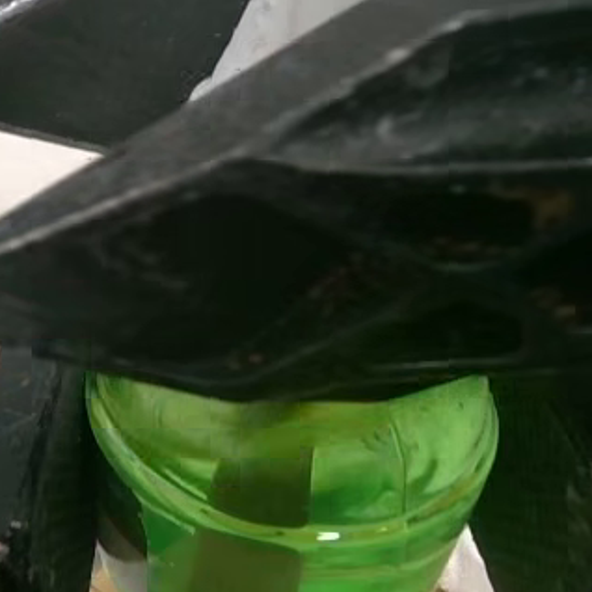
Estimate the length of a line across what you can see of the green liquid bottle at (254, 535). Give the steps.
Physical span ≈ 3.4 cm
Edge pixels: (102, 535), (456, 536)
Span in the image = sqrt((456 - 102)^2 + (536 - 535)^2) = 354 px
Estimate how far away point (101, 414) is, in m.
0.07
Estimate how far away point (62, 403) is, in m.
0.07
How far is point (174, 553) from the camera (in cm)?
6.7
